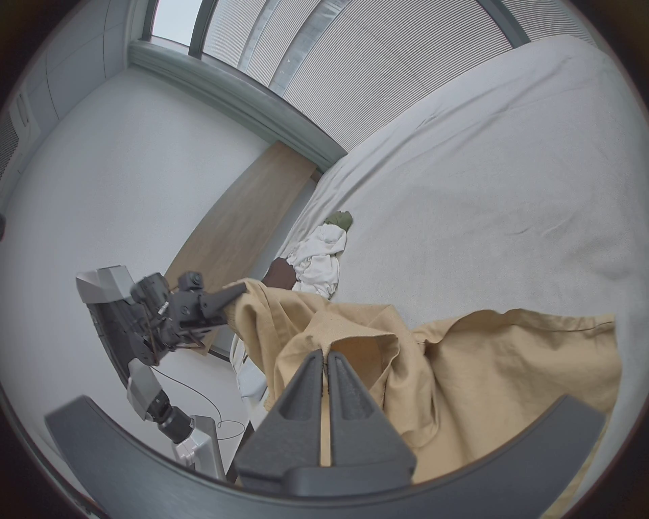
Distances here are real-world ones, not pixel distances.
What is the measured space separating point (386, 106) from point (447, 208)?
3.461 ft

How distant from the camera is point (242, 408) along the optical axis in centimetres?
82.8

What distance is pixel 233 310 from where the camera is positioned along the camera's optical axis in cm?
19.6

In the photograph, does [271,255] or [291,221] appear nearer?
[271,255]

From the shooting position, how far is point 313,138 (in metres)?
1.09

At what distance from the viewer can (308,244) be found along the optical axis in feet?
1.69

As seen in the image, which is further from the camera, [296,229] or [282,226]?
[282,226]

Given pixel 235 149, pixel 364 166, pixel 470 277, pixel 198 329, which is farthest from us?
pixel 235 149

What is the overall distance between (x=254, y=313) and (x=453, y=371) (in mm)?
198

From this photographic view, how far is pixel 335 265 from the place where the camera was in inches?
16.14

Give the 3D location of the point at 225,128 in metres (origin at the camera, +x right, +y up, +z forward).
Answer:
(-0.766, 1.027, 1.054)

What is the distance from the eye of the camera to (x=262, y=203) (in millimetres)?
1050

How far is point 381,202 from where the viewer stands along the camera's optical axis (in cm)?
40.9

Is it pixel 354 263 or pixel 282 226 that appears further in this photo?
pixel 282 226

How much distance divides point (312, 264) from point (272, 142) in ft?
4.26

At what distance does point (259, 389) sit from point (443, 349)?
1.379 ft

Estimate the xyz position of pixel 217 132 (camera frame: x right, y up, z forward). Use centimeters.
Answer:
(-80.2, 96.6, 101.6)

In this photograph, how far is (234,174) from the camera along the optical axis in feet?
3.46

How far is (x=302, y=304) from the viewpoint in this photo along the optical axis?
8.14 inches

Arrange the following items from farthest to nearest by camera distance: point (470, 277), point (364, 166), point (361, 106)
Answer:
point (361, 106), point (364, 166), point (470, 277)

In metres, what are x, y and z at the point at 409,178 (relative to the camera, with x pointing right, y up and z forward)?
(0.198, 0.187, 0.358)

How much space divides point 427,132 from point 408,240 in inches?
15.18

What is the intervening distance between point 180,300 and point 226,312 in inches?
2.36
